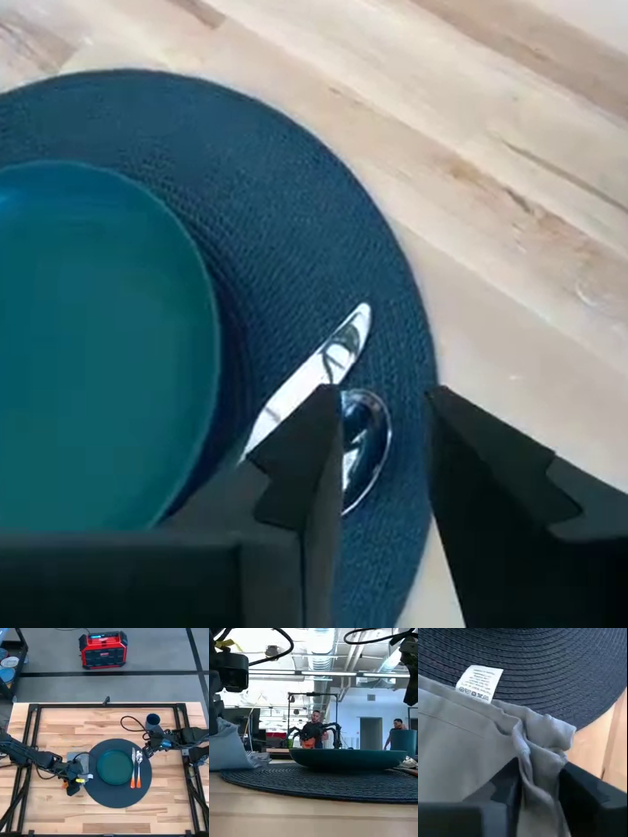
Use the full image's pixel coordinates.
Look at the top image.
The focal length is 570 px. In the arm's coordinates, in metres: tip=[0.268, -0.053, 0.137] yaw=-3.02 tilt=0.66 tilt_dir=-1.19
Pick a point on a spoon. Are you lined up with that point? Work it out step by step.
Spoon: pixel (358, 427)
Going straight down, the gripper lands at: (423, 448)
Error right in the image ≈ -0.023 m
Error up in the image ≈ 0.007 m
Image right, in the arm's axes = (cos(yaw), sin(yaw)) = (cos(-3.02), sin(-3.02)) = (-0.993, -0.121)
Image up, in the arm's axes = (-sin(yaw), cos(yaw)) = (0.121, -0.993)
Move = error right * image right + error up * image up = -0.023 * (-0.993, -0.121) + 0.007 * (0.121, -0.993) = (0.024, -0.004) m
New position = tip + move = (0.268, -0.053) + (0.024, -0.004) = (0.292, -0.057) m
Distance to move = sqrt(0.024^2 + (-0.004)^2) = 0.024 m
Lined up (within 0.02 m)? 0.024 >= 0.02, so no
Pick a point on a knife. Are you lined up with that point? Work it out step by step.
Knife: pixel (309, 370)
Going straight down, the gripper lands at: (423, 448)
Error right in the image ≈ -0.050 m
Error up in the image ≈ 0.035 m
Image right, in the arm's axes = (cos(yaw), sin(yaw)) = (cos(-3.02), sin(-3.02)) = (-0.993, -0.121)
Image up, in the arm's axes = (-sin(yaw), cos(yaw)) = (0.121, -0.993)
Move = error right * image right + error up * image up = -0.050 * (-0.993, -0.121) + 0.035 * (0.121, -0.993) = (0.054, -0.029) m
New position = tip + move = (0.268, -0.053) + (0.054, -0.029) = (0.322, -0.082) m
Distance to move = sqrt(0.054^2 + (-0.029)^2) = 0.061 m
Lined up (within 0.02 m)? 0.061 >= 0.02, so no
